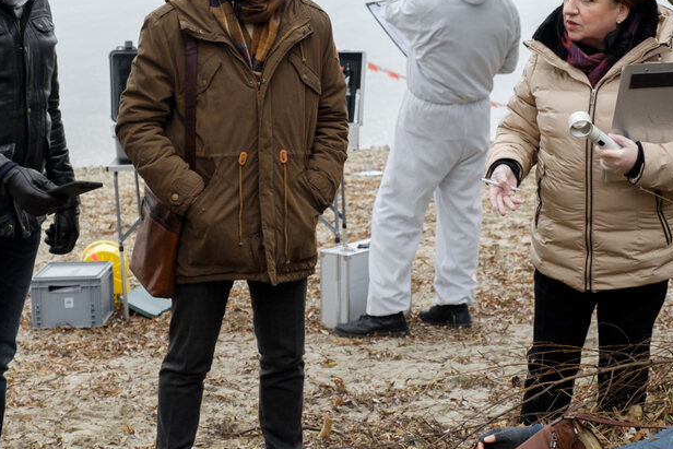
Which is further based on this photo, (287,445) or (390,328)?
(390,328)

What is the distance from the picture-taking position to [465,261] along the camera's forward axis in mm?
6056

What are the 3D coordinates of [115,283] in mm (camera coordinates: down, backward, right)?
(363, -6608, -1365)

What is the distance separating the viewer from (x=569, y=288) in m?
3.36

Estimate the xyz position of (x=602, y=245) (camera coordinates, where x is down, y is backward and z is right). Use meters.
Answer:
(0.06, -3.19, 0.82)

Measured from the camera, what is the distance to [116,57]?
6365mm

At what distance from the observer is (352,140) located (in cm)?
824

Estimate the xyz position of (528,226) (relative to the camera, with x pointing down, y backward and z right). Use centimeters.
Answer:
(2, -888, 163)

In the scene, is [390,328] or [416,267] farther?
[416,267]

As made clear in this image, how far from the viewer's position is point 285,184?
3.28m

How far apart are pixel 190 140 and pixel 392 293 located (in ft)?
9.26

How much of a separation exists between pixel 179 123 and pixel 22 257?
2.07 ft

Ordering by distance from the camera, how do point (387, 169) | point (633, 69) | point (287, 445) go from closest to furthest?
1. point (633, 69)
2. point (287, 445)
3. point (387, 169)

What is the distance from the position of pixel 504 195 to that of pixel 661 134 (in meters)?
0.51

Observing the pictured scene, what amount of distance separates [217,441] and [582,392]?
1.63 m

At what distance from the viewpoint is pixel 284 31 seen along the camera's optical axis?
328 cm

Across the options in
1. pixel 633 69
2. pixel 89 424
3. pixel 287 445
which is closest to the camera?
pixel 633 69

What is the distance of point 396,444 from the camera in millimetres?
3977

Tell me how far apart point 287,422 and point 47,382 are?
2.06m

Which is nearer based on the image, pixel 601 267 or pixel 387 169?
pixel 601 267

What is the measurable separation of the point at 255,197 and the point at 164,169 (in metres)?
0.29

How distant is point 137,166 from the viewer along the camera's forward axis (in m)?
3.22

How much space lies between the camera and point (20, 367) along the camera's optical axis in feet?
17.9
